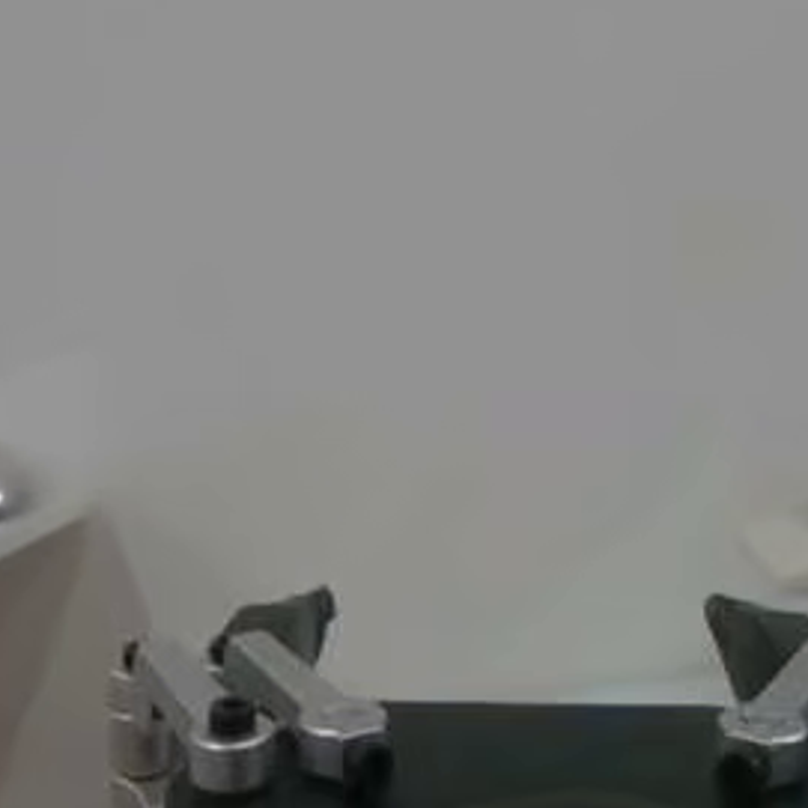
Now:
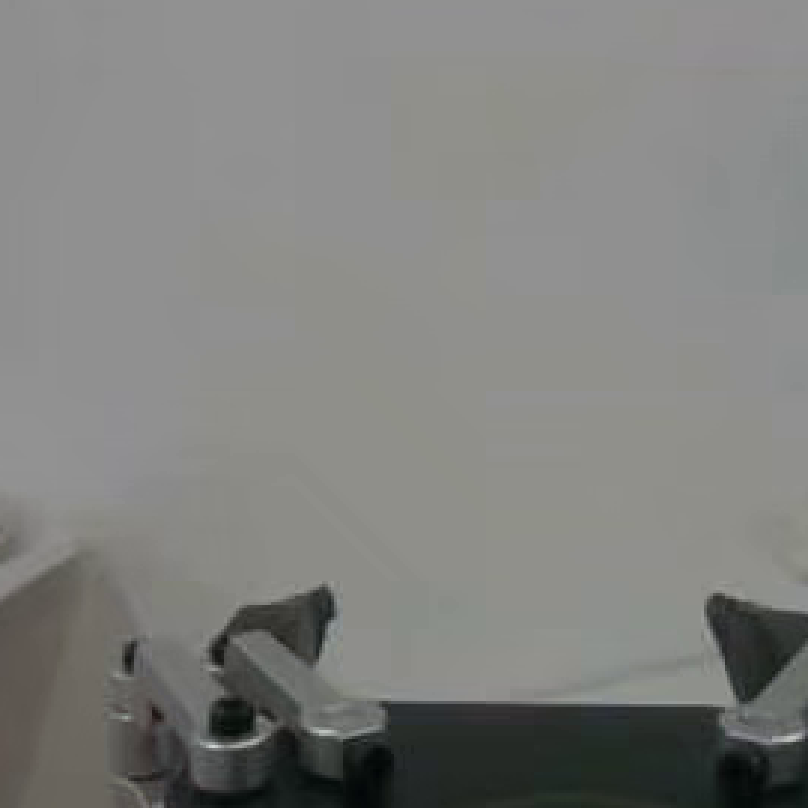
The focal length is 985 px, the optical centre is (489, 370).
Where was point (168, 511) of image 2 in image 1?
[177, 481]
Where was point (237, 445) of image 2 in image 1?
[249, 422]
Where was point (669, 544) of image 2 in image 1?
[665, 553]
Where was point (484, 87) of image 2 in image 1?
[518, 91]
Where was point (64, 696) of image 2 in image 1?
[61, 653]
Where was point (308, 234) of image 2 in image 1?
[335, 221]
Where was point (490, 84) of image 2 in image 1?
[524, 88]
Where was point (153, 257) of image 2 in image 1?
[182, 232]
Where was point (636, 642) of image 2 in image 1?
[625, 648]
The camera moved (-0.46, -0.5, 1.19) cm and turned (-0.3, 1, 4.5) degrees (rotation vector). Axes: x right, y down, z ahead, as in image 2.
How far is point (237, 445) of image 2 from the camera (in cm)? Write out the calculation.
Match in image 1: (249, 422)
Lens distortion: small
With the camera's turn undone = (249, 422) rotated by (0.3, -1, -4.5) degrees = (235, 436)
Parallax in y = 436 − 445 = -9 px, too small to triangulate
Depth by eye ≈ 72.6 cm
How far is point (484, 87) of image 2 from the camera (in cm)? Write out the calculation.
Match in image 1: (518, 91)
Lens distortion: small
With the camera's turn undone = (518, 91) rotated by (0.3, -1, -4.5) degrees = (479, 85)
Parallax in x = 479 − 484 = -5 px, too small to triangulate
Depth by eye ≈ 68.4 cm
